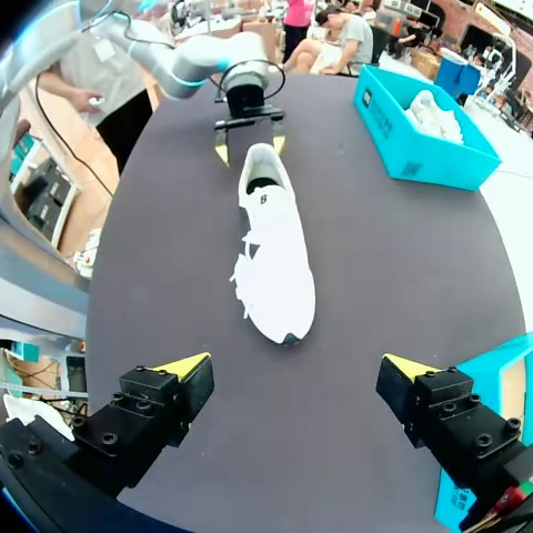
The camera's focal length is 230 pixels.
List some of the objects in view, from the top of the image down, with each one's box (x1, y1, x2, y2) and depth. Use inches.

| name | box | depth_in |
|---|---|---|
| white cloth | [405, 90, 463, 143] | 18.7 |
| white sneaker | [230, 143, 315, 344] | 11.4 |

